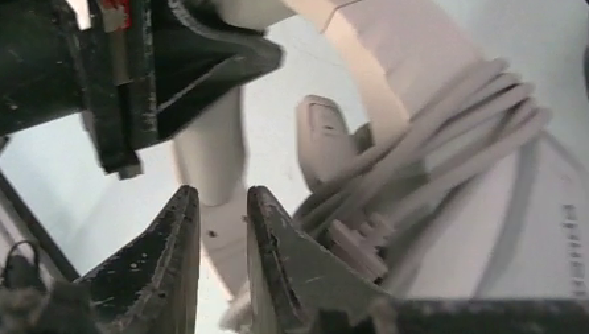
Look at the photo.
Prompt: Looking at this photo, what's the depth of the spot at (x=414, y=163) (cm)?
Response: around 14.0 cm

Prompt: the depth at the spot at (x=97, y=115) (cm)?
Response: around 19.4 cm

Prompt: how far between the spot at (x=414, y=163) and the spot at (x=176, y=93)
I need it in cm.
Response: around 12.1 cm

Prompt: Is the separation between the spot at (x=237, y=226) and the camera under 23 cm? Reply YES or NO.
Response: NO

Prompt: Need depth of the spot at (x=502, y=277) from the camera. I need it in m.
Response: around 0.144 m

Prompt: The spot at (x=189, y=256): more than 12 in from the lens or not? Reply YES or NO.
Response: NO

